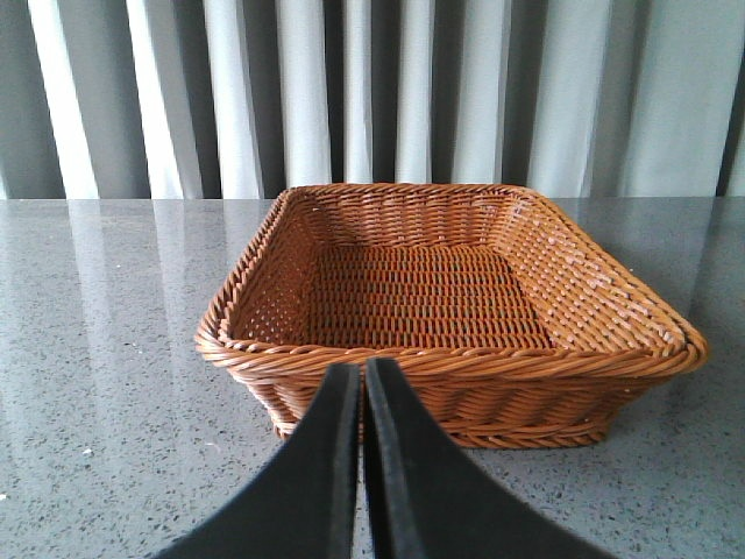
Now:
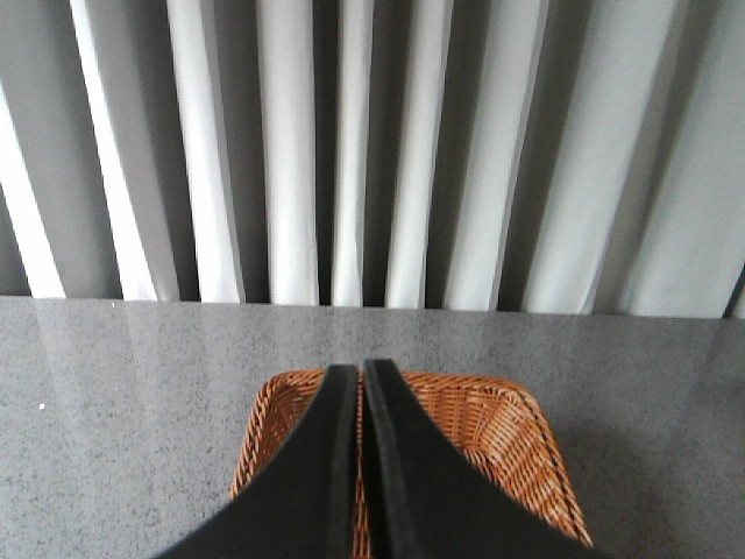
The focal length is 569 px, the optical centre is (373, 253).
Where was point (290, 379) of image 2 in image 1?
[308, 189]
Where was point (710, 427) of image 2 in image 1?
[708, 244]
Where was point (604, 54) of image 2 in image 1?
out of view
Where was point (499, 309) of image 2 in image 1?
hidden
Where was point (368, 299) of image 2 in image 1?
hidden
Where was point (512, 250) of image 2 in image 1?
[510, 142]
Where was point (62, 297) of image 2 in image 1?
[96, 198]
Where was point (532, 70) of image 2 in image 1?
out of view
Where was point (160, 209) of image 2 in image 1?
[186, 106]
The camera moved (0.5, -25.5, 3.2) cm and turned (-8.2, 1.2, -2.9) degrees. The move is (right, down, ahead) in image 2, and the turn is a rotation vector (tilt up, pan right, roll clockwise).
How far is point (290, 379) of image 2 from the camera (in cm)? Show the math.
Match in image 1: (308, 189)
Lens distortion: small
Without the rotation = (308, 189) rotated by (8.2, -1.2, 2.9) degrees = (299, 101)
Shift in y = 101 - 379 = -278 px
Pixels from centre = 101 - 253 = -152 px
Depth = (focal length · move down - pixels from centre · move ahead) / shift = (569 · (-25.5) - (-152) · 3.2) / (-278) = (-14509.5 - (-486.4)) / (-278) = -14023.1 / (-278) = 50.4 cm
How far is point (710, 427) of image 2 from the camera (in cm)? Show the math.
Match in image 1: (708, 244)
Lens distortion: small
Without the rotation = (708, 244) rotated by (8.2, -1.2, 2.9) degrees = (698, 179)
Shift in y = 179 - 427 = -248 px
Pixels from centre = 179 - 253 = -74 px
Depth = (focal length · move down - pixels from centre · move ahead) / shift = (569 · (-25.5) - (-74) · 3.2) / (-248) = (-14509.5 - (-236.8)) / (-248) = -14272.7 / (-248) = 57.6 cm
